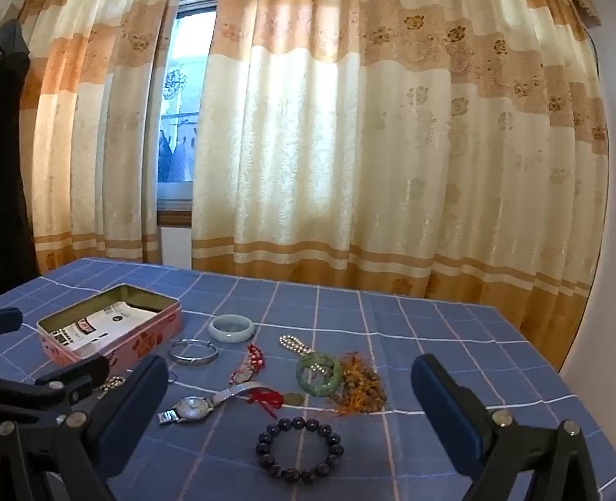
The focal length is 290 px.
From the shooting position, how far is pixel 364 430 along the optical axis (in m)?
0.26

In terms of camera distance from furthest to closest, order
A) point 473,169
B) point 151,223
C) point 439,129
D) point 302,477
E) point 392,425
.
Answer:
point 151,223 > point 473,169 > point 439,129 > point 392,425 > point 302,477

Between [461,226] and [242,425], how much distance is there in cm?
100.2

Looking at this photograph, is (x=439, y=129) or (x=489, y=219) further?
(x=489, y=219)

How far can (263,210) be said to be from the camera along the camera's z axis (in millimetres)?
953

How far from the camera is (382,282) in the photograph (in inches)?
38.70

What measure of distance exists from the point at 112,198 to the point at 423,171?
108.8cm

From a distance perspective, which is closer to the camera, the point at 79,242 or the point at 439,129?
the point at 439,129

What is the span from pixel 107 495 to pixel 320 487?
22.2cm

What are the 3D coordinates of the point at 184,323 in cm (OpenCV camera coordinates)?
(-20.2, 11.9, 43.9)

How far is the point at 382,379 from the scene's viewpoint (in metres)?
0.35

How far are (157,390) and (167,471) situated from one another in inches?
7.04

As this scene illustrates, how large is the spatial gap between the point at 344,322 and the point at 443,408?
17.03 inches

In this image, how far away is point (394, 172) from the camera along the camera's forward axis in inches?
36.39

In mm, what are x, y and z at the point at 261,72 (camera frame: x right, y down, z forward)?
(-141, -591, 829)

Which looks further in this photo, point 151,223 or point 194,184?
point 151,223

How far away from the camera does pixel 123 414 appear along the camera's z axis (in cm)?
6.1

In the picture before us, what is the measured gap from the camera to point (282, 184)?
922mm

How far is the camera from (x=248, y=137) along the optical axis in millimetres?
872

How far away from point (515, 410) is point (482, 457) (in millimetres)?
355

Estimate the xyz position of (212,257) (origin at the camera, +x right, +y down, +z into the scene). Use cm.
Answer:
(-33.9, 2.2, 100.6)

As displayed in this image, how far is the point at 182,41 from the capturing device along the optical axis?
991 mm

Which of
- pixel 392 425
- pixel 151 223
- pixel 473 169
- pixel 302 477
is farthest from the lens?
pixel 151 223
